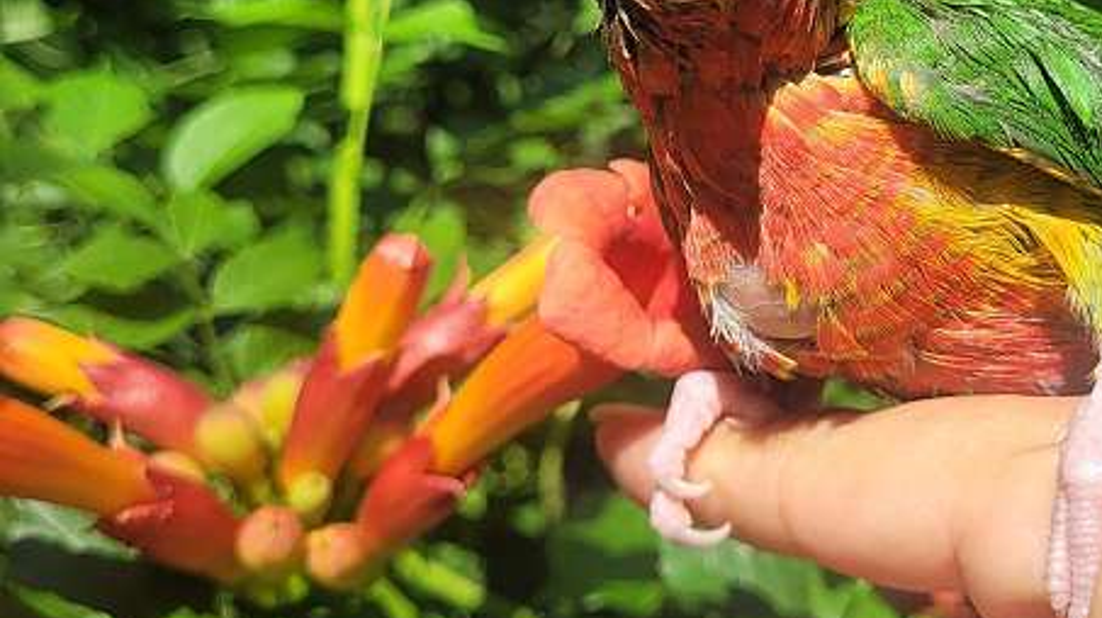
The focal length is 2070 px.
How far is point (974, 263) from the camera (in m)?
0.27
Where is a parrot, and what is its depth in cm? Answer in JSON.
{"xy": [901, 139], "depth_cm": 26.8}
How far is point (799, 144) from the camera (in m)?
0.27
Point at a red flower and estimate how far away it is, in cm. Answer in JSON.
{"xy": [533, 361], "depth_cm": 27.1}
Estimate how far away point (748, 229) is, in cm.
27.4
